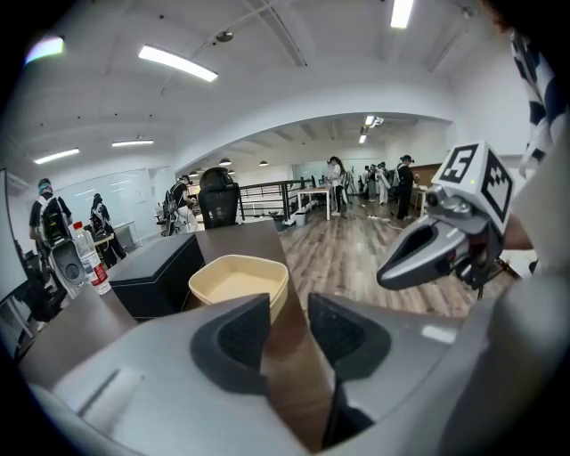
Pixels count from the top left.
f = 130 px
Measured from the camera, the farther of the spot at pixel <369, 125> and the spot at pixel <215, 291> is the spot at pixel <369, 125>.
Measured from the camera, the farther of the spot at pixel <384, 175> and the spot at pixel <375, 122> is the spot at pixel <384, 175>.
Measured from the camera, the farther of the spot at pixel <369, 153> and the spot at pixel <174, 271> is the spot at pixel <369, 153>.
